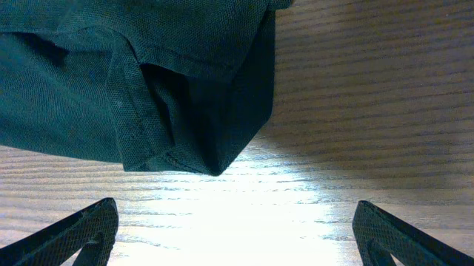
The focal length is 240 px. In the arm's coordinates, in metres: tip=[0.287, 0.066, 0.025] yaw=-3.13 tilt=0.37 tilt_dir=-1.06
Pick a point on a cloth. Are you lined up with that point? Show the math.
Cloth: at (137, 77)
Going straight down, the gripper lands at: (247, 187)
Offset right in the picture ~ -0.049 m
Offset up in the picture ~ 0.059 m
Picture right, in the arm's axes = (cos(yaw), sin(yaw)) = (cos(-3.13), sin(-3.13)) = (-1.000, -0.012)
Picture up, in the arm's axes = (-sin(yaw), cos(yaw)) = (0.012, -1.000)
Move = offset right * picture right + offset up * picture up = -0.049 * (-1.000, -0.012) + 0.059 * (0.012, -1.000) = (0.050, -0.058) m
New position = tip + move = (0.287, 0.066) + (0.050, -0.058) = (0.337, 0.008) m
Distance to move = sqrt(0.050**2 + (-0.058)**2) = 0.077 m
Lined up (within 0.02 m)? 0.077 >= 0.02, so no
